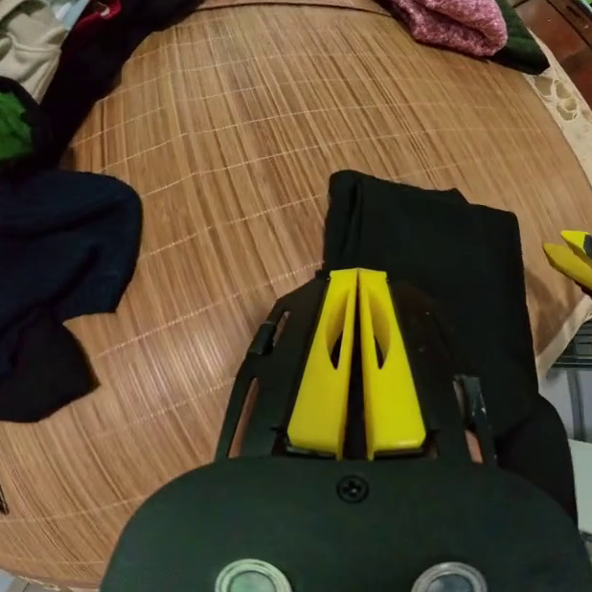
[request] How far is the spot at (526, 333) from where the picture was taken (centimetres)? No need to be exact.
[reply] 33cm
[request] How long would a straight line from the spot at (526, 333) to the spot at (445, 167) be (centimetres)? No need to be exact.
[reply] 32cm
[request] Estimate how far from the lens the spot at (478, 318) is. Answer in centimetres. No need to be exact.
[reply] 33cm
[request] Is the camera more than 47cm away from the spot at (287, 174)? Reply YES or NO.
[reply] NO
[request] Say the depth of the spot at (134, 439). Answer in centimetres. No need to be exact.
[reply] 27cm
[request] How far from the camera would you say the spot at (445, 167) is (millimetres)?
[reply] 388mm
